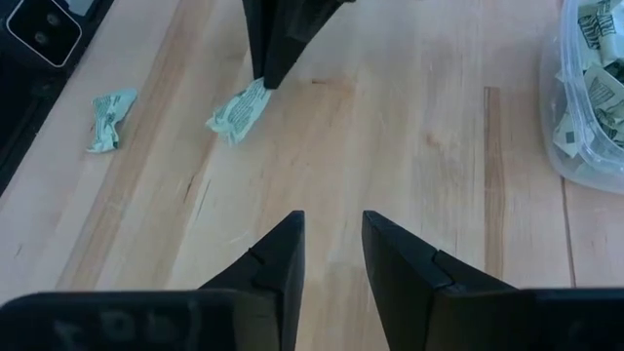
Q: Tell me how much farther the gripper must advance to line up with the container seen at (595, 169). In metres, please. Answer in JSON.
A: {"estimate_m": 0.06}
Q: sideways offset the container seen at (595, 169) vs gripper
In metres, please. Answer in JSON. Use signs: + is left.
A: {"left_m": -0.13}
